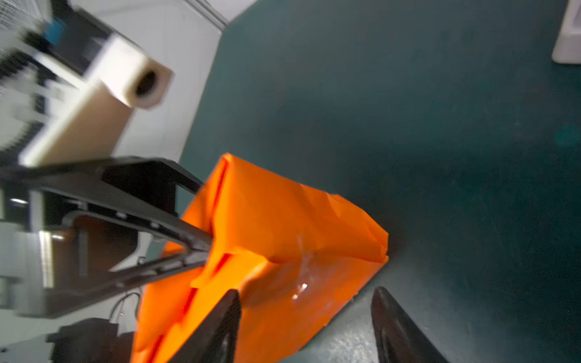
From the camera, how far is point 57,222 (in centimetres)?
11.8

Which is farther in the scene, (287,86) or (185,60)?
(185,60)

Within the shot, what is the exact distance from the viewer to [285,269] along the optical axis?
104 mm

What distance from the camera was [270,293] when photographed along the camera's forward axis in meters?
0.112

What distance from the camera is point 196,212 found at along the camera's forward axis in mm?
140

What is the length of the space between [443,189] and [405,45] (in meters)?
0.152

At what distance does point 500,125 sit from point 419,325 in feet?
0.492

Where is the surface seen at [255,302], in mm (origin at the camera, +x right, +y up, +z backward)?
(-17, -57, -111)

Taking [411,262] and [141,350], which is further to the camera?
[411,262]

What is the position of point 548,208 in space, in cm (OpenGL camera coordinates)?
(15.9, -1.6, -12.7)

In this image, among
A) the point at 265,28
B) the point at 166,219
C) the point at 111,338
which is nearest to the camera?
the point at 166,219

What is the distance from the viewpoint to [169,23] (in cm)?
62.8

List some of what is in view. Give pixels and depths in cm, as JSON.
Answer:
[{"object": "paper", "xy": [287, 224], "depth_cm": 11.4}]

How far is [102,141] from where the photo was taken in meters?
0.139

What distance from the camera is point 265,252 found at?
9.8 centimetres

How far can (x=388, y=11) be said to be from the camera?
253 millimetres

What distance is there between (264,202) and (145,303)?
3.86 inches

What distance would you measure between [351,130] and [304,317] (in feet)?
0.589
